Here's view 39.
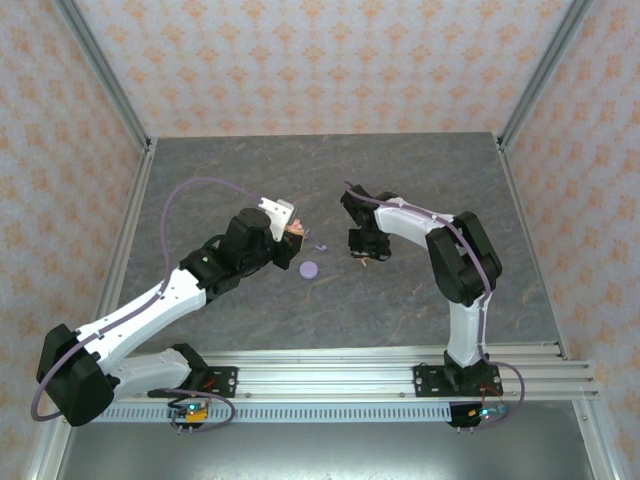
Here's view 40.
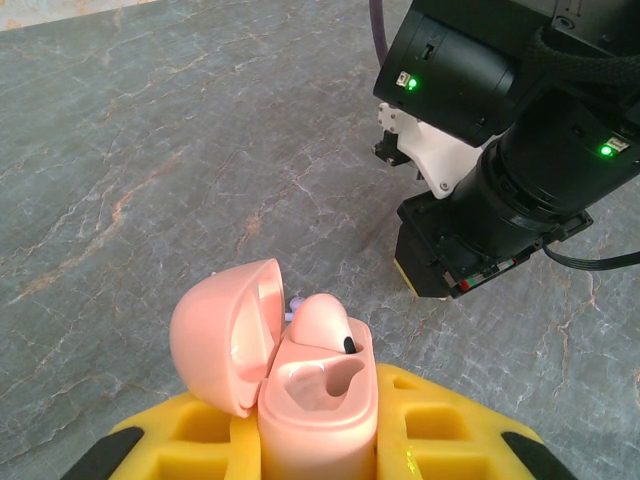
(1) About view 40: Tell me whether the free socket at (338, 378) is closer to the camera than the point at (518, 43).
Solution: Yes
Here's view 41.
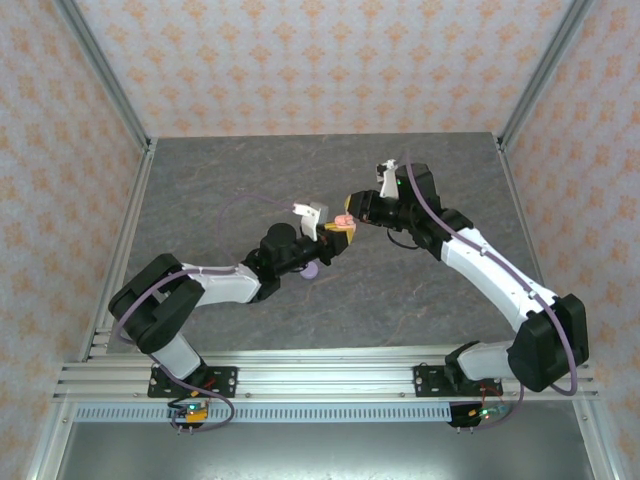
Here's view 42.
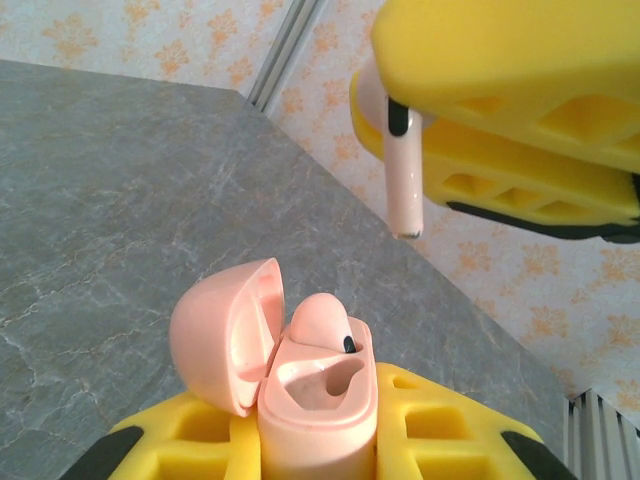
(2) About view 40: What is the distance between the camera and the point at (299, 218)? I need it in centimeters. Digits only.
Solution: 35.2
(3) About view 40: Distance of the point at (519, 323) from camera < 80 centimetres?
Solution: Yes
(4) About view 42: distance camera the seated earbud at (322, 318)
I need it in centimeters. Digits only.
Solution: 8.1
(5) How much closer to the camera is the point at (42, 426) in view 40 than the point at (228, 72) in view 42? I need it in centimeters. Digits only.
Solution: 42.9
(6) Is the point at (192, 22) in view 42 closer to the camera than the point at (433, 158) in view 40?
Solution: No
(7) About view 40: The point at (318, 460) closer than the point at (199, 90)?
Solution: Yes
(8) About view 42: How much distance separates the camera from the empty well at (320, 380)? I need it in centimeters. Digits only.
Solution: 7.3
